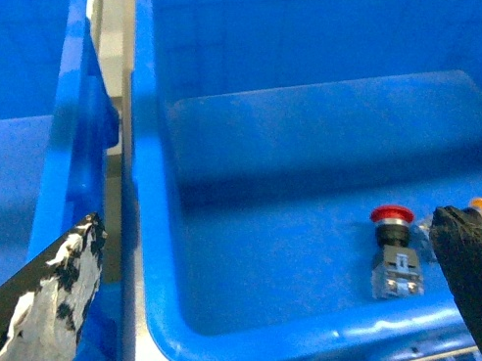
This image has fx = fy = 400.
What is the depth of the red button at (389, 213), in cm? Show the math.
Physical size ~ 3.6 cm
Edge pixels: (370, 213), (413, 214)
Size in the image = sqrt((413 - 370)**2 + (214 - 213)**2) = 43 px
Distance = focal length * physical size / size in the image = 400 * 3.6 / 43 = 33.5 cm
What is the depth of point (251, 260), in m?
0.362
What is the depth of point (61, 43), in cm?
37.7
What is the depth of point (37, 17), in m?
0.352
